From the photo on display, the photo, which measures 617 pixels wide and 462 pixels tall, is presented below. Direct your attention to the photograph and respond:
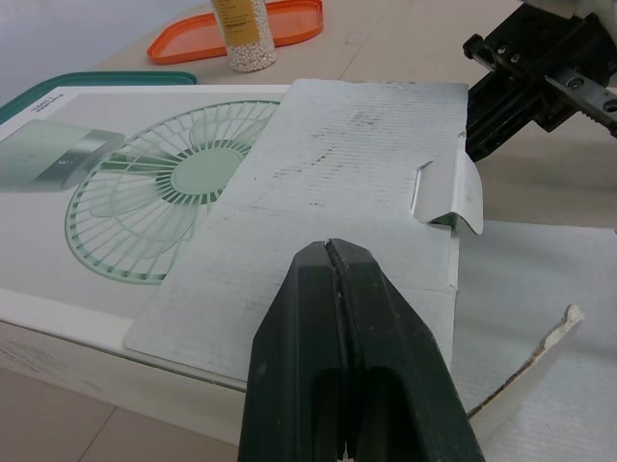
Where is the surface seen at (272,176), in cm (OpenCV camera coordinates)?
(-1.3, -2.0, 13.8)

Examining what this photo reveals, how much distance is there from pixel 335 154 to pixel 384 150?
0.030 meters

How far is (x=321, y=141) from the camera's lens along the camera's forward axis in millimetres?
170

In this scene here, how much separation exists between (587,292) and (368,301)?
150 millimetres

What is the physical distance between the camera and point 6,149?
0.186m

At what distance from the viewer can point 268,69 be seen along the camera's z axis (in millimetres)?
405

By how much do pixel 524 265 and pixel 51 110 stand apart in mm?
267

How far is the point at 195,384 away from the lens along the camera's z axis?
0.321 feet

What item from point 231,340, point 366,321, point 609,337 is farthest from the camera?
point 609,337

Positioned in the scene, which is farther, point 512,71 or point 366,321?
point 512,71

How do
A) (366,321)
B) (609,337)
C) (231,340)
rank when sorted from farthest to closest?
(609,337), (231,340), (366,321)

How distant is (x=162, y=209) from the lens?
0.464 feet

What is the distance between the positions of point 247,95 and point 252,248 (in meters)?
0.097

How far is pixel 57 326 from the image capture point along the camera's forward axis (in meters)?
0.110

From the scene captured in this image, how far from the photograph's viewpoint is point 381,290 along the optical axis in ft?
0.232

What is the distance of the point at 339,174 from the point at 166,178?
0.237 feet

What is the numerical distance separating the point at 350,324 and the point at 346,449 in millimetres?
23

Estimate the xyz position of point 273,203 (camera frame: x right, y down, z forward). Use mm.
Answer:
(-12, -10, 128)

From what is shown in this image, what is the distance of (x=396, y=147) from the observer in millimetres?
141

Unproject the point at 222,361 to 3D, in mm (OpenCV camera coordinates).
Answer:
(-21, 32, 92)

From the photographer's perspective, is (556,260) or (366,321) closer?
(366,321)

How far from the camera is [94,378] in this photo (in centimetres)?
13.7

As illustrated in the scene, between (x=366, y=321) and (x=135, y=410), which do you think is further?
(x=135, y=410)
